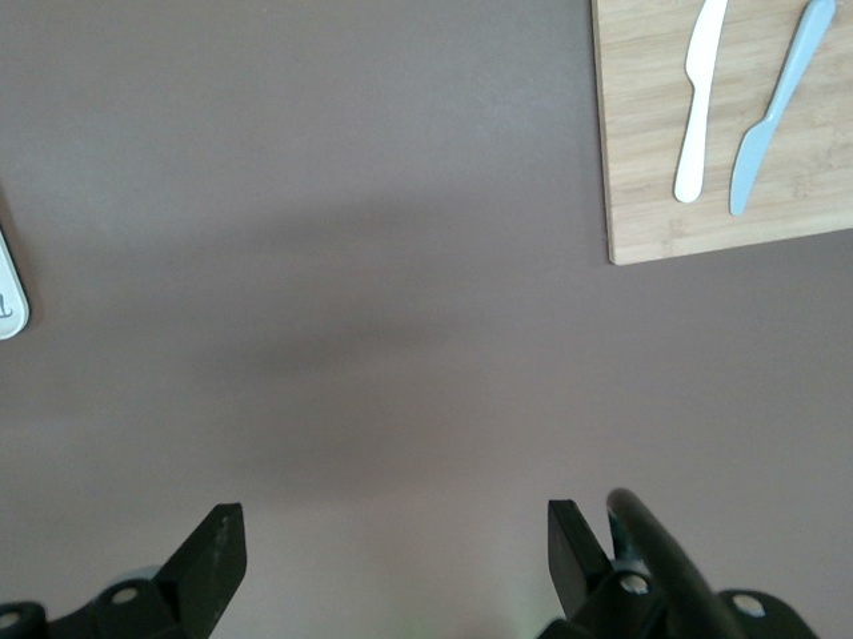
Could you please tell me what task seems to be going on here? Possibly handling or arranging knives, though nothing is being gripped yet.
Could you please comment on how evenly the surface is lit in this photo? The lighting is somewhat uneven, with soft shadows and a brighter patch on the grey surface.
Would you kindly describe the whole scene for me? A plain grey surface fills most of the view, with a light wooden board holding a white knife and a light blue knife at the top right. Part of a white object with rounded corners shows at the left edge. Black gripper parts are visible along the bottom.
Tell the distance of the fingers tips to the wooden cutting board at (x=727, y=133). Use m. 0.442m.
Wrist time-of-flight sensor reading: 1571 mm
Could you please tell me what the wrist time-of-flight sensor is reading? 1571 mm
